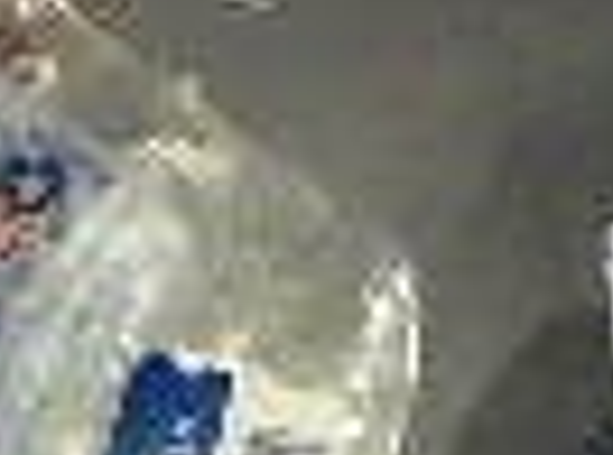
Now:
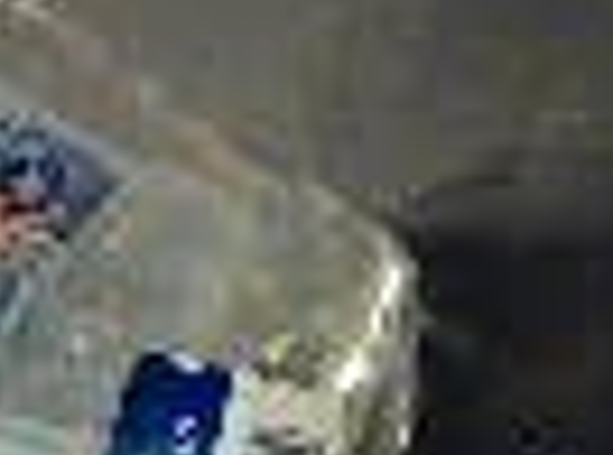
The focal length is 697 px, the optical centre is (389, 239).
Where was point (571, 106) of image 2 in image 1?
out of view
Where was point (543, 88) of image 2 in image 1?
out of view
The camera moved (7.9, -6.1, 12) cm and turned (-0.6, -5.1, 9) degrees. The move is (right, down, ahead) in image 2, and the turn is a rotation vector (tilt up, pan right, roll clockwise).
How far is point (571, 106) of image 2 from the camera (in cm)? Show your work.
Match in image 1: out of view, so can't triangulate
Depth by eye ≈ 15.3 cm
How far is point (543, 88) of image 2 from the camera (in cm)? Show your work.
Match in image 1: out of view, so can't triangulate
Depth by eye ≈ 15.8 cm
